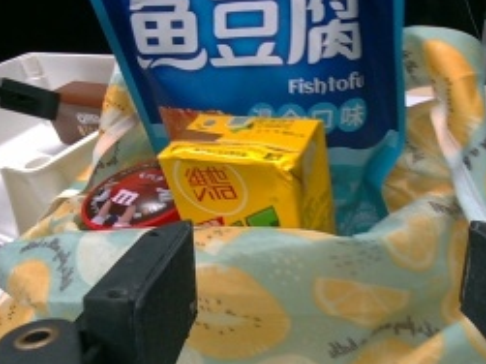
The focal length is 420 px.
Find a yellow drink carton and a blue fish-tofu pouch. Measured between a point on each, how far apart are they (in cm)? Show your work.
Yellow drink carton: at (250, 179), depth ≈ 16.9 cm
Blue fish-tofu pouch: at (250, 47), depth ≈ 19.7 cm
Gap across the image ≈ 6.5 cm
Depth gap = 19.7 - 16.9 = 2.8 cm
Total distance = √(gap across the image² + depth gap²) = √(6.5² + 2.8²) = 7.1 cm
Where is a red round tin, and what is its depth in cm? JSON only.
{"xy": [128, 196], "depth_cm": 21.5}
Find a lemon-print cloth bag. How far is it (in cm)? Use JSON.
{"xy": [299, 328], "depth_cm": 14.7}
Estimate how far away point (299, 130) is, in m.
0.175
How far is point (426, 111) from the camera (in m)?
0.205
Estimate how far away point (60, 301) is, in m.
0.160
